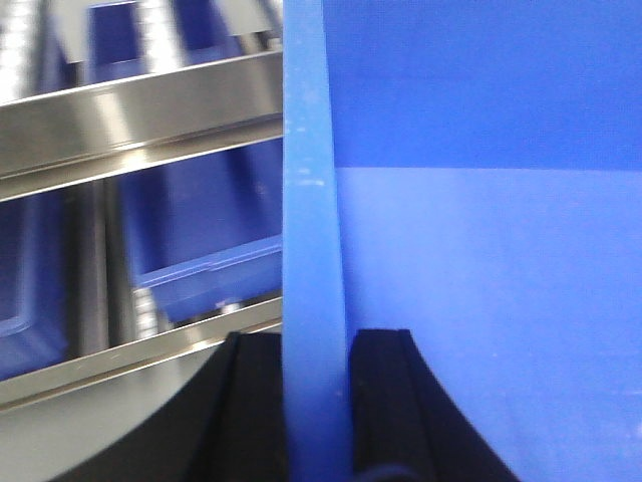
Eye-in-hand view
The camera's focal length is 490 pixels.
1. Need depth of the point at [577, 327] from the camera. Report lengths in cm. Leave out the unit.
30.0
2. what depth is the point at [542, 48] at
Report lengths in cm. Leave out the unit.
25.1
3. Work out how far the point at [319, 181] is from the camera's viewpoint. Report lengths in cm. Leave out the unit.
12.9
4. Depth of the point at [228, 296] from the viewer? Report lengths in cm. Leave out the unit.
86.8
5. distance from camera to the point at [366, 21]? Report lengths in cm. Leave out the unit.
23.5
